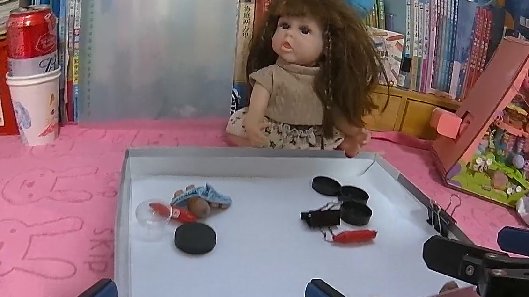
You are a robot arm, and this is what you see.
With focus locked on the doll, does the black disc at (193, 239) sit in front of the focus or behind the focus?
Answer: In front of the focus.
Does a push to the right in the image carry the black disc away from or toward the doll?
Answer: Toward.
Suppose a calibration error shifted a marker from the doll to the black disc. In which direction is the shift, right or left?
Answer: Left.
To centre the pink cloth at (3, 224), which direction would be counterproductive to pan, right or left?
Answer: Right.
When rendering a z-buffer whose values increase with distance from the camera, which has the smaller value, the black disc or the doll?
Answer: The black disc.
